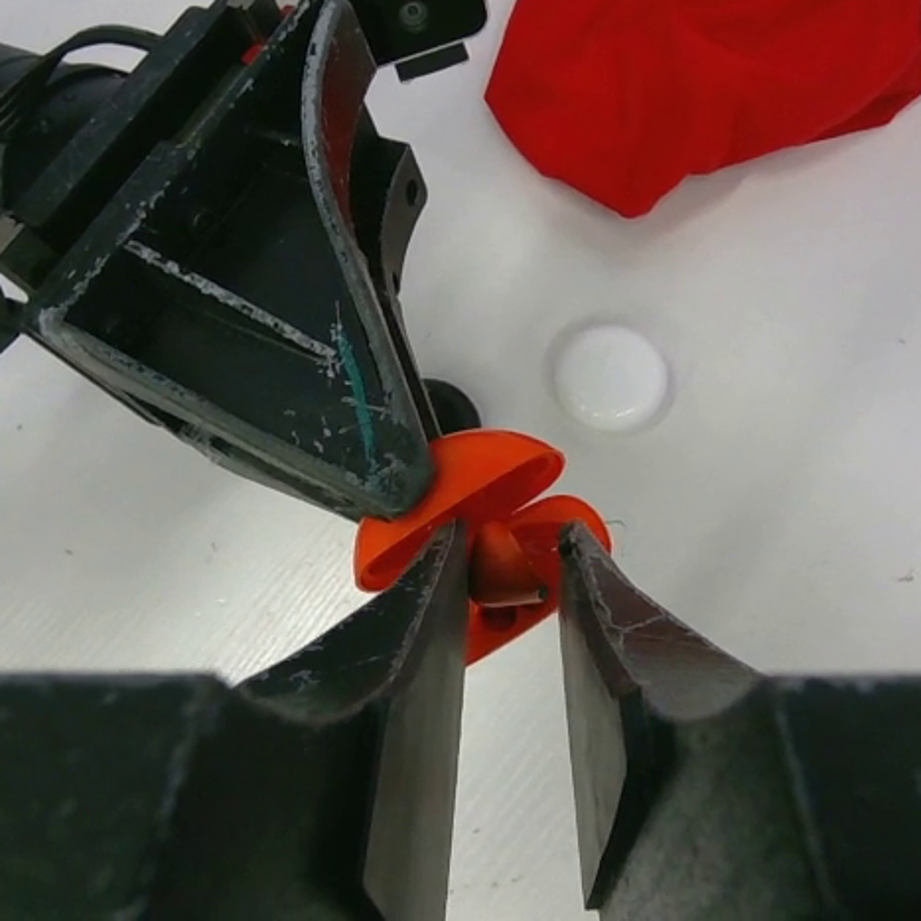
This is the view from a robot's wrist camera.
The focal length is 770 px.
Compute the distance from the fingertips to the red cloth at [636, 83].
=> 11.0 inches
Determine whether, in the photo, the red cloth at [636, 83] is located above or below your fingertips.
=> above
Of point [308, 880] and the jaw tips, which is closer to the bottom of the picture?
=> point [308, 880]
